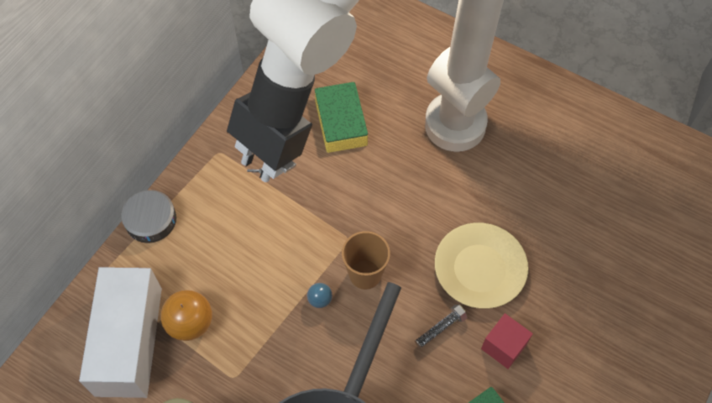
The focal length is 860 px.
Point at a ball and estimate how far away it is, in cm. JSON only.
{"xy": [319, 295], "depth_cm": 133.7}
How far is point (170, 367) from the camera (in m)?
1.323
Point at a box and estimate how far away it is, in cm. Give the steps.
Pixel: (121, 332)
Endpoints: (88, 327), (154, 336)
Apparent size = sqrt((154 - 88)^2 + (336 - 327)^2) = 67 px
Actual size: about 10.2 cm
Distance = focal length * actual size / apparent size = 860 * 10.2 / 67 = 130.9 cm
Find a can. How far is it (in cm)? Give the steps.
Pixel: (149, 216)
Endpoints: (125, 228), (172, 205)
Apparent size = sqrt((172 - 125)^2 + (228 - 205)^2) = 52 px
Actual size: about 8.3 cm
Distance = focal length * actual size / apparent size = 860 * 8.3 / 52 = 137.3 cm
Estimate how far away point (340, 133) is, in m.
1.474
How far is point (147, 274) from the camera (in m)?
1.304
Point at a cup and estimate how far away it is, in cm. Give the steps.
Pixel: (365, 259)
Endpoints: (352, 283), (374, 232)
Apparent size = sqrt((374 - 352)^2 + (283 - 232)^2) = 56 px
Actual size: about 8.7 cm
Distance = focal length * actual size / apparent size = 860 * 8.7 / 56 = 133.6 cm
